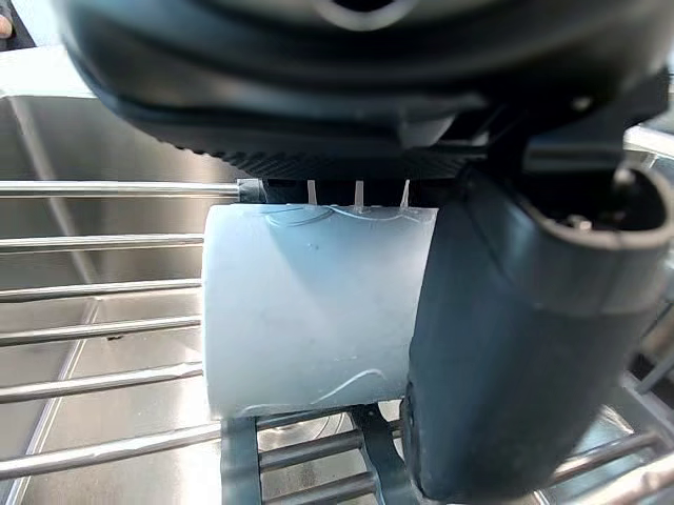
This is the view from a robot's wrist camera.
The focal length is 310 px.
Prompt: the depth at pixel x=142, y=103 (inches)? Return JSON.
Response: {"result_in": 1.8}

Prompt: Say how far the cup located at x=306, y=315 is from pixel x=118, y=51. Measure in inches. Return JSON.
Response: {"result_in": 2.3}

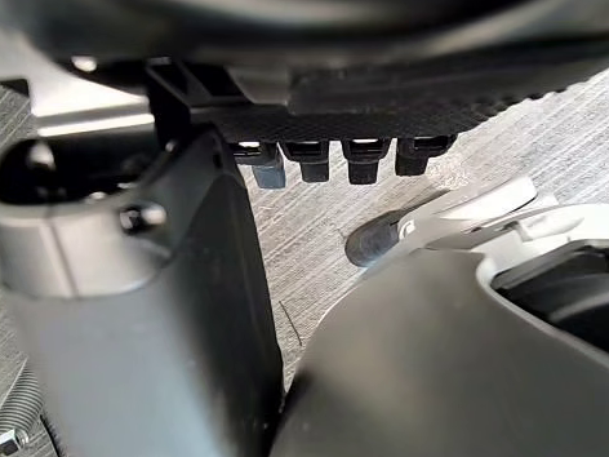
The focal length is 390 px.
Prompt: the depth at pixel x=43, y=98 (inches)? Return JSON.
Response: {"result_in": 2.0}

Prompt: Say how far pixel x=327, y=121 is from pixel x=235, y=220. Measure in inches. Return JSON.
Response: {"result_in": 1.3}

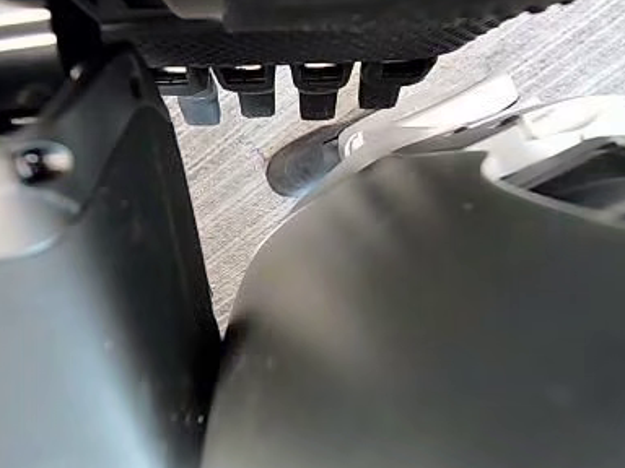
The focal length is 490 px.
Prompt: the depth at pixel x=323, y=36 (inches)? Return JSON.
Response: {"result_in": 3.6}

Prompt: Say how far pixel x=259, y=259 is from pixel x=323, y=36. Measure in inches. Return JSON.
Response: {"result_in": 1.8}

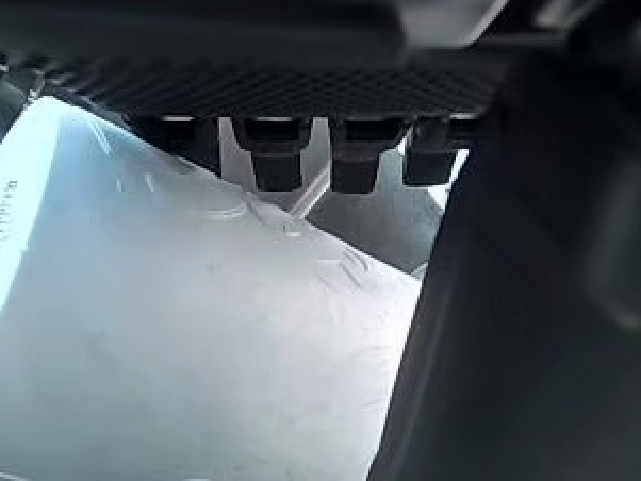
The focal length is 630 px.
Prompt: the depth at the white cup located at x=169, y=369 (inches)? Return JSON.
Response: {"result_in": 3.4}

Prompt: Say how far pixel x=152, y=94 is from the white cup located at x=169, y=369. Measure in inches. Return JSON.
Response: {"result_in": 1.4}

